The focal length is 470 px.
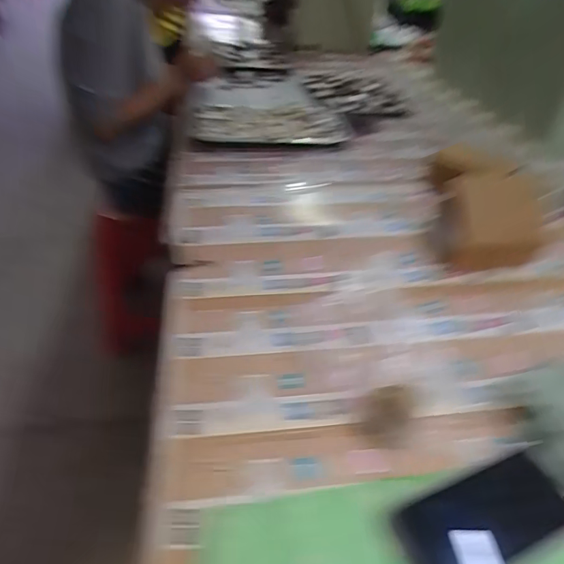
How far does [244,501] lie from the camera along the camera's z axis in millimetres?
389

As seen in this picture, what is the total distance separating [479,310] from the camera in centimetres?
58.0

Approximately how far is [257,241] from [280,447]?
1.045 feet

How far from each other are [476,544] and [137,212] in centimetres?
104.6

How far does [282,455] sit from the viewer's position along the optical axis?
42.3 cm

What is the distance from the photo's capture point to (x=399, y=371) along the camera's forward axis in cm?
48.9

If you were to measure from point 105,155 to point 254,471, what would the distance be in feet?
2.95

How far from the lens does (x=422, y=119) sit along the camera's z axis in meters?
1.07

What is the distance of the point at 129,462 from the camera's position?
3.970ft

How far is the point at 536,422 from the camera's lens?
17.16 inches

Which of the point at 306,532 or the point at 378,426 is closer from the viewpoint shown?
the point at 306,532

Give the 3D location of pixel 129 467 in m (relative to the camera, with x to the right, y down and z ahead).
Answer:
(-0.396, 0.481, 1.207)

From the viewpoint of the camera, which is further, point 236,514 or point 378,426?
point 378,426

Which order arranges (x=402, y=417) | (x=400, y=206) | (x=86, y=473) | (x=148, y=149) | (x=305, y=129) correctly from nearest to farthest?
(x=402, y=417), (x=400, y=206), (x=305, y=129), (x=148, y=149), (x=86, y=473)

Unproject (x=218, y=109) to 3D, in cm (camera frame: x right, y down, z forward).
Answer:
(-13.7, -37.7, 101.6)

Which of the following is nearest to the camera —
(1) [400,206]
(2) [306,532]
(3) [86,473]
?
(2) [306,532]

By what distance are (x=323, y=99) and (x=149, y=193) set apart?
0.48 metres

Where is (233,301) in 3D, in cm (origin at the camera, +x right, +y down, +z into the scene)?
(-6.0, 2.4, 58.6)

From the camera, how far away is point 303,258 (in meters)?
0.65

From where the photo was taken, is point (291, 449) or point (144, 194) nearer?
point (291, 449)

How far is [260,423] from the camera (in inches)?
17.60

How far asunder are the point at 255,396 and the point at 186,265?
0.25 metres

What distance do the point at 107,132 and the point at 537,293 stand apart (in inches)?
34.27
